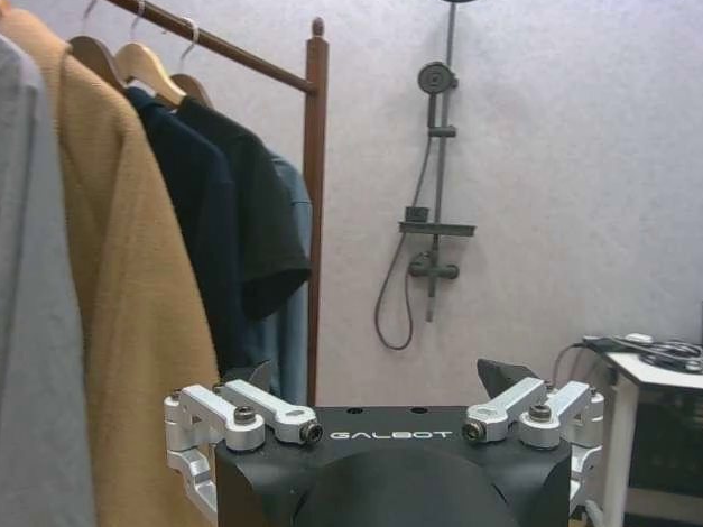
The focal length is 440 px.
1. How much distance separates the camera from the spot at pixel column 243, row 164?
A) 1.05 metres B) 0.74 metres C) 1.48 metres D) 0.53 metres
D)
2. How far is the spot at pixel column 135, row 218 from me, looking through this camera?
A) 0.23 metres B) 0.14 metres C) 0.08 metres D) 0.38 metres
D)
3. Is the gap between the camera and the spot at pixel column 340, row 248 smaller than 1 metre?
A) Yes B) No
B)
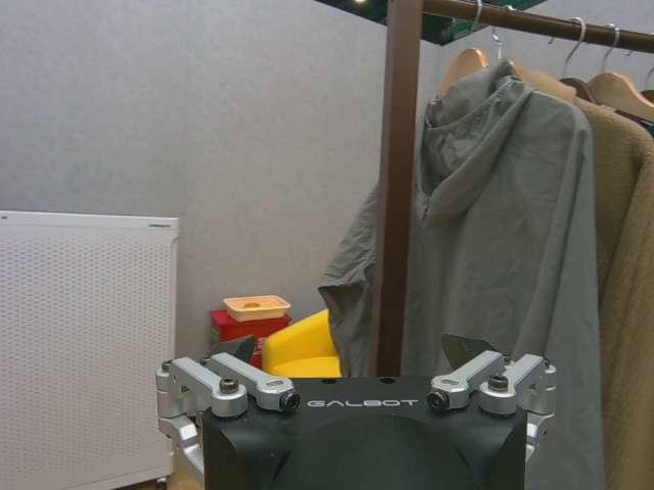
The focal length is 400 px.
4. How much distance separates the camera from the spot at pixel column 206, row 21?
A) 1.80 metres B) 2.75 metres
A)
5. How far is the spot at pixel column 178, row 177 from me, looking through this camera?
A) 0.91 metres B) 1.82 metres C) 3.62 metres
B)
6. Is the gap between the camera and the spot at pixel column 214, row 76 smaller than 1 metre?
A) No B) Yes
A)
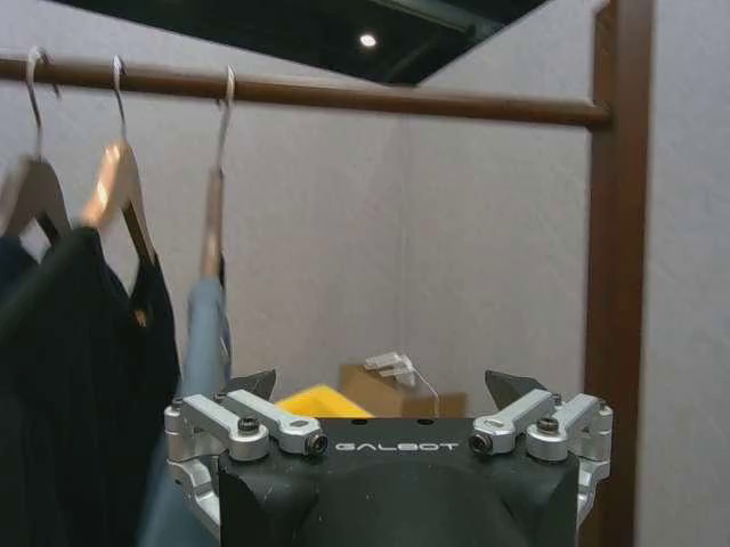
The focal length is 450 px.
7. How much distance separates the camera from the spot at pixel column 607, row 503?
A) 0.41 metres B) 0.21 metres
A)
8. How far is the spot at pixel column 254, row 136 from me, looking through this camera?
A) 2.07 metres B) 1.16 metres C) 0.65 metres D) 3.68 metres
B)
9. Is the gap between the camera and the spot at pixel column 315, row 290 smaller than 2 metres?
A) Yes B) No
A)
